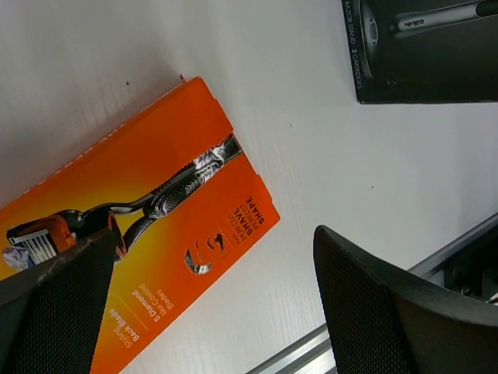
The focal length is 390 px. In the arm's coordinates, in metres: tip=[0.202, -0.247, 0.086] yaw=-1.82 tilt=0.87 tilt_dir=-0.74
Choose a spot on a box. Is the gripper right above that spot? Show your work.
Box: pixel (434, 15)
Going straight down, the gripper lands at: (158, 210)
Error right in the picture ≈ 0.144 m
Error up in the picture ≈ 0.102 m
Picture right, in the arm's axes = (cos(yaw), sin(yaw)) = (cos(-1.82), sin(-1.82)) = (-0.247, -0.969)
Picture up, in the arm's axes = (-sin(yaw), cos(yaw)) = (0.969, -0.247)
Move = error right × picture right + error up × picture up = 0.144 × (-0.247, -0.969) + 0.102 × (0.969, -0.247) = (0.063, -0.165) m
Target = tip + move = (0.202, -0.247) + (0.063, -0.165) = (0.265, -0.412) m
Distance to move = √(0.063² + (-0.165)²) = 0.177 m
Lined up (within 0.02 m)? 0.177 ≥ 0.02, so no
